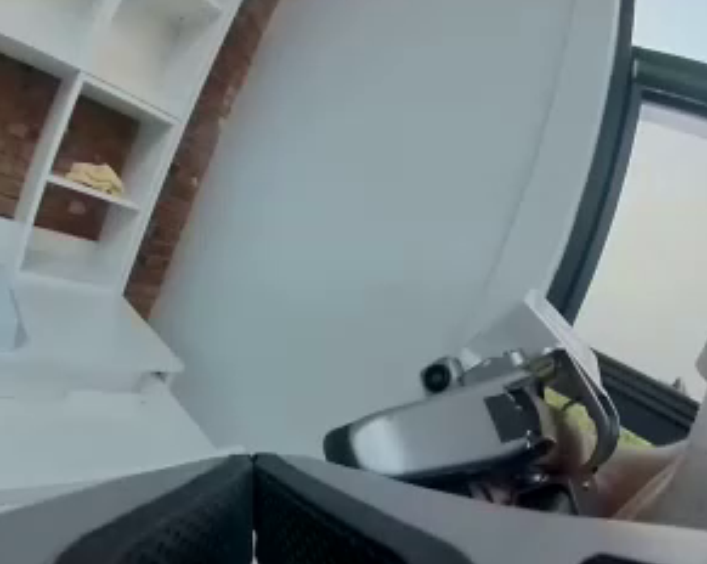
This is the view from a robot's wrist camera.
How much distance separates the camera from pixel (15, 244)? 62.5cm
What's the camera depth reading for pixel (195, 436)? 57.2cm
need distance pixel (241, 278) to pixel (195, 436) 58.0cm
